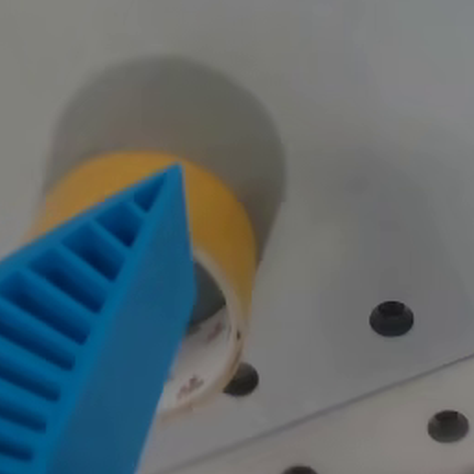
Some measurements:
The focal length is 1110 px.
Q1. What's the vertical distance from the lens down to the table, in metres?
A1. About 0.376 meters.

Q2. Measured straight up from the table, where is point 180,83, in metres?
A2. About 0.000 meters.

